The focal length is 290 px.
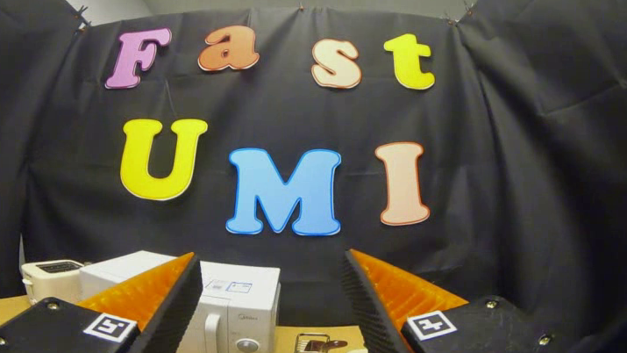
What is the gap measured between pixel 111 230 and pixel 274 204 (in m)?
0.583

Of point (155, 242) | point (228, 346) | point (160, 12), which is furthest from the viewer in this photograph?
point (160, 12)

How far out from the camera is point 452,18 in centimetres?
105.6

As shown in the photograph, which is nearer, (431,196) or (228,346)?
(228,346)

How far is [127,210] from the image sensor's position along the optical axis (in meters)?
0.789

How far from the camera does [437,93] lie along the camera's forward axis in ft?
3.079

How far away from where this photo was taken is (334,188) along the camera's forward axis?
0.866 metres

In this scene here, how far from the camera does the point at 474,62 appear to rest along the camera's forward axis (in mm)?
926

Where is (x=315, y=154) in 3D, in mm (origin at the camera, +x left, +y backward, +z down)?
(-6, -878, -79)

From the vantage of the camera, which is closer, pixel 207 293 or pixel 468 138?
pixel 207 293

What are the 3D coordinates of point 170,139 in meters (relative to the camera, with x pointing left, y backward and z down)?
(0.472, -0.835, -0.131)

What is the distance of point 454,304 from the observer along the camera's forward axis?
97 mm

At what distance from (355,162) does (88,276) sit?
0.813 m

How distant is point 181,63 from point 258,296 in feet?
3.039

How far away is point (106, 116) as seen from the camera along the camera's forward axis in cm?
82.3

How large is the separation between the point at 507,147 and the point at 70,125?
5.393ft

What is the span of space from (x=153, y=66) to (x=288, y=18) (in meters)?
0.593

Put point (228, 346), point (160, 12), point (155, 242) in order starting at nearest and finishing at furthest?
point (228, 346)
point (155, 242)
point (160, 12)

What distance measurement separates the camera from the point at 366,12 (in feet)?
3.324

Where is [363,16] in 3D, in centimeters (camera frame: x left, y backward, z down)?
(-24.3, -100.7, -75.7)

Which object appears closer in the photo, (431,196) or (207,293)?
(207,293)

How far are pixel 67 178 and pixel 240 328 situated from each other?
0.914 m

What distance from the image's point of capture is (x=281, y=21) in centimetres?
96.0
